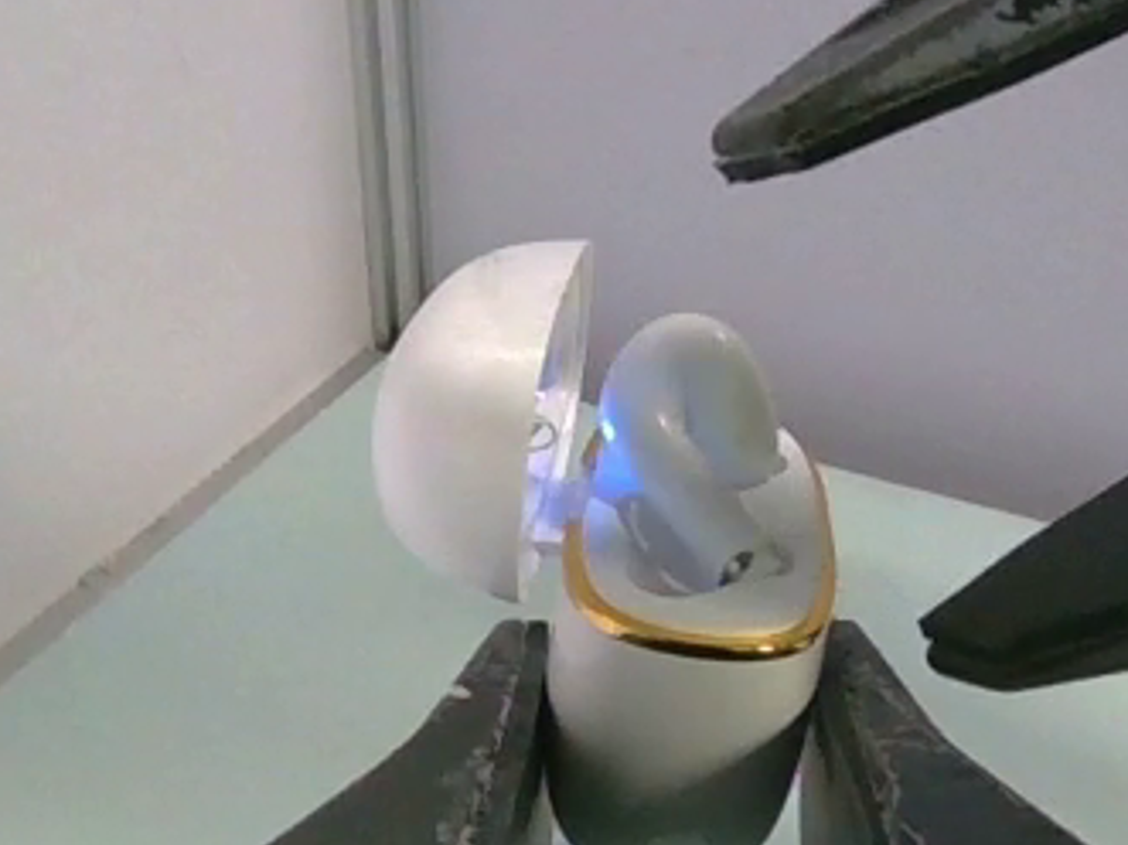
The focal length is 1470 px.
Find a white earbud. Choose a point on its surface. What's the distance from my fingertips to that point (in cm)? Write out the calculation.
Where the fingertips would meet: at (693, 660), depth ≈ 14.9 cm
White earbud: at (683, 400), depth ≈ 11.9 cm
Ahead = object depth - fingertip depth = 11.9 - 14.9 = -3.0 cm
Right of the fingertips ≈ 0.0 cm
Down from the fingertips ≈ -2.5 cm
Distance = √(ahead² + right² + down²) = √((-3.0)² + 0.0² + (-2.5)²) = 3.9 cm
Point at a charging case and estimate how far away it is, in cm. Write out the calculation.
Location: (683, 672)
Edge pixels: (472, 265), (781, 810)
Span in the image = √((781 - 472)² + (810 - 265)²) = 627 px
Physical span ≈ 5.3 cm
Distance = focal length × physical span / span in the image = 1470 × 5.3 / 627 = 12.4 cm
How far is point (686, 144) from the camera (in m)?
0.84
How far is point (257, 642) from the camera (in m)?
0.70
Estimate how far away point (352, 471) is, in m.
0.81
